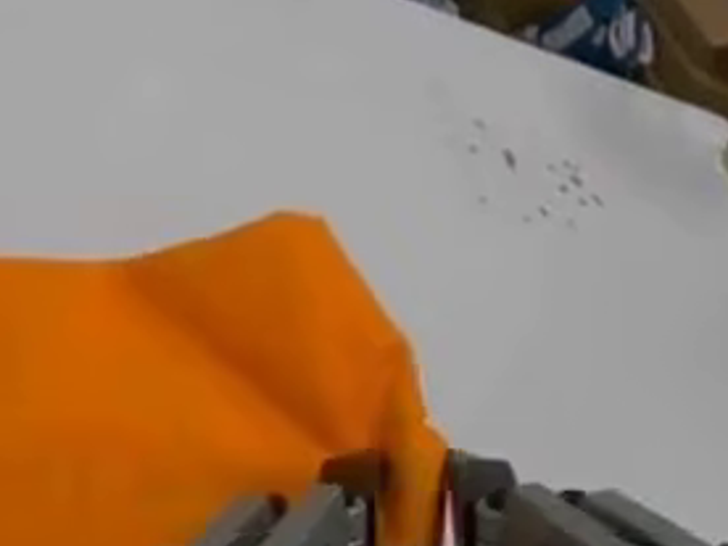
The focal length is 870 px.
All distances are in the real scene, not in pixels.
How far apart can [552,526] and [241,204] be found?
0.792 feet

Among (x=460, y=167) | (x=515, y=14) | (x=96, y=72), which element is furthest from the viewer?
(x=515, y=14)

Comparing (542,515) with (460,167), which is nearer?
(542,515)

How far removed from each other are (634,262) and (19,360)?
38.2cm

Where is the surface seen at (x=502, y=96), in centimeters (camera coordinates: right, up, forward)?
(9.5, 12.1, 59.3)

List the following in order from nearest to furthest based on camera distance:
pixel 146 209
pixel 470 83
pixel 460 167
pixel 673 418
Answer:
pixel 146 209, pixel 673 418, pixel 460 167, pixel 470 83

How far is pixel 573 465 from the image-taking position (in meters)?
0.391

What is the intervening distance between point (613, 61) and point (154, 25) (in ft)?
5.712

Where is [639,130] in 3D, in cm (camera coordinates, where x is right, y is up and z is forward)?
(21.5, 11.1, 67.1)

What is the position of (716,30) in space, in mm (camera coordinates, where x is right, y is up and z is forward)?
(847, 583, 2054)

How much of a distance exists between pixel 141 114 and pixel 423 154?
167 mm

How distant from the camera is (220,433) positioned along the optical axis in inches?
11.15

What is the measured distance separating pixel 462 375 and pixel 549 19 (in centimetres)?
197.8

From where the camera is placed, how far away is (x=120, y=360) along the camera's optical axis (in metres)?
0.285

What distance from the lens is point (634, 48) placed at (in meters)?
2.004

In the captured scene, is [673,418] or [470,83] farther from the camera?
[470,83]

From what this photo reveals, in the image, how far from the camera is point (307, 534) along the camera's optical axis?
18.3cm

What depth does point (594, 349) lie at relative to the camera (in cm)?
45.6

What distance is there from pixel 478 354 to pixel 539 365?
37 mm

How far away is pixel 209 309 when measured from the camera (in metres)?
0.287

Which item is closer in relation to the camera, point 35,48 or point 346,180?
point 35,48

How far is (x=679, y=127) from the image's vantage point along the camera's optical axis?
2.350ft

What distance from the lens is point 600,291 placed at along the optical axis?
19.44 inches
